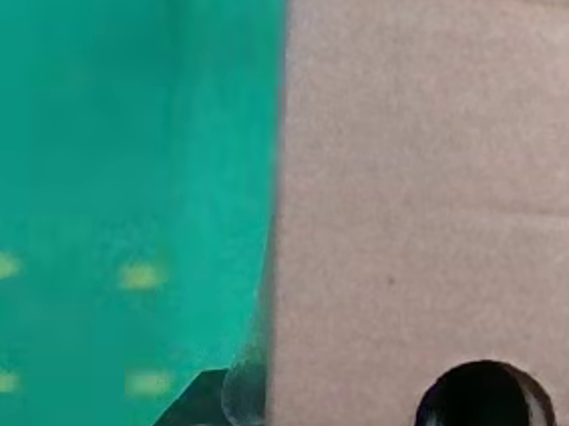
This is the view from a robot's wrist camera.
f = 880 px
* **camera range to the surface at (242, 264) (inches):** 19.6
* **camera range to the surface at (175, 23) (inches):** 20.8
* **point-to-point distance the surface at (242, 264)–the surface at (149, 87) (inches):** 4.5
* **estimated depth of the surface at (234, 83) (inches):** 20.6
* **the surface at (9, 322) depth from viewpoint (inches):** 19.0
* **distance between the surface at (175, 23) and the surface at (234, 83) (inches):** 1.9
